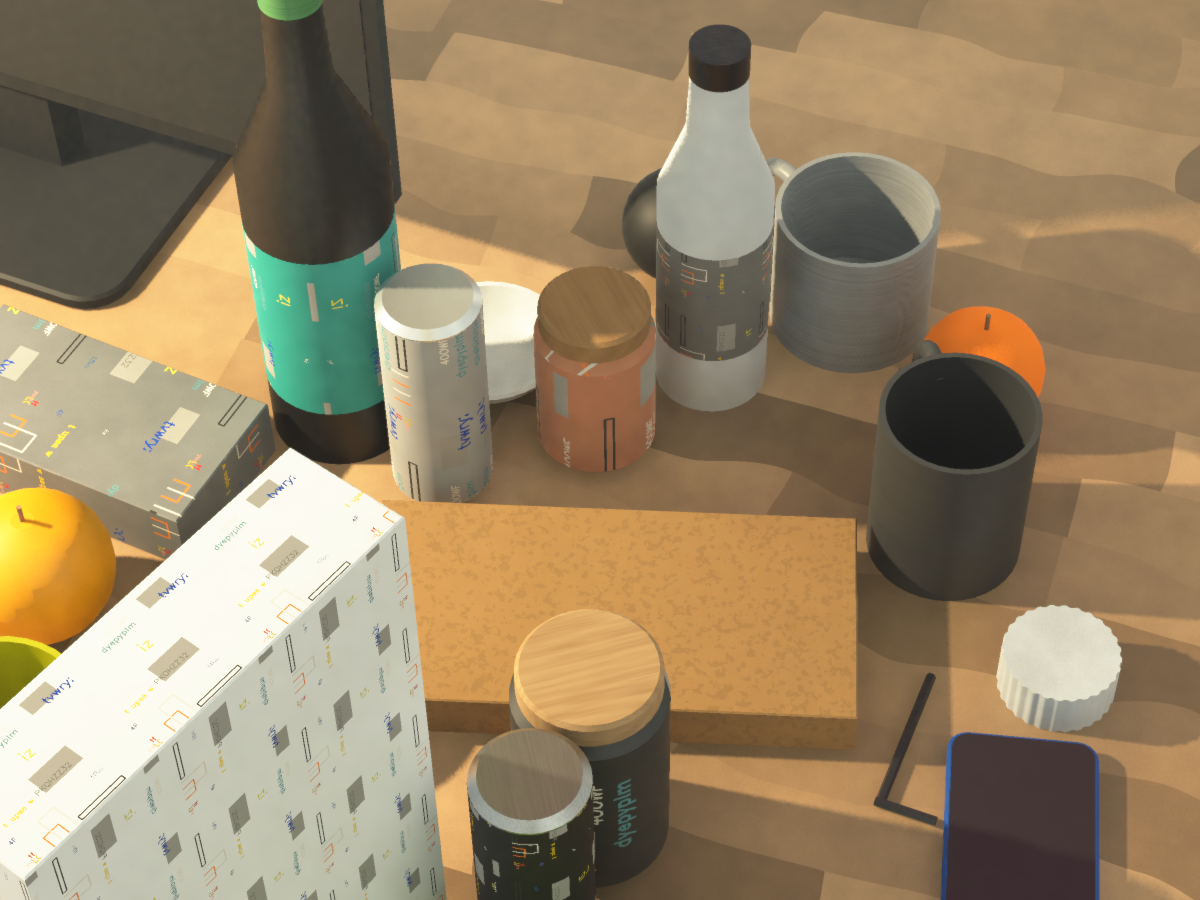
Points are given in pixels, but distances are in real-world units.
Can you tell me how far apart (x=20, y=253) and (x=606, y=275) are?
1.186 ft

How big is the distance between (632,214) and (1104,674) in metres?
0.37

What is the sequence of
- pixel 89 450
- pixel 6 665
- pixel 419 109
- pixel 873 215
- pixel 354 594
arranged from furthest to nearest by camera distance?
pixel 419 109
pixel 873 215
pixel 89 450
pixel 6 665
pixel 354 594

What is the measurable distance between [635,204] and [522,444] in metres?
0.15

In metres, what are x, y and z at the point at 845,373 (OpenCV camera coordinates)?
(0.134, -0.042, 1.423)

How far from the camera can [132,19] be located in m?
1.39

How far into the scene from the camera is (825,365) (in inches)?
55.99

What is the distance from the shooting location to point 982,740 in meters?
1.25

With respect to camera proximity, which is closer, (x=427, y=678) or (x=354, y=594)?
(x=354, y=594)

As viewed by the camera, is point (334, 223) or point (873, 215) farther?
point (873, 215)

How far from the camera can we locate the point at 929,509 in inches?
50.01

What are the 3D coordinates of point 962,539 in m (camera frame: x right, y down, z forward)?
(0.178, 0.044, 1.283)

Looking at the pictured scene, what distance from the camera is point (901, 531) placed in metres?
1.29

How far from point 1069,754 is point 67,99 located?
0.66m

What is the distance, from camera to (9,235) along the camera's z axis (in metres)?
1.49

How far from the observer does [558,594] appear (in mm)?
1292

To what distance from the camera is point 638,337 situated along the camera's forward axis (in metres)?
1.31
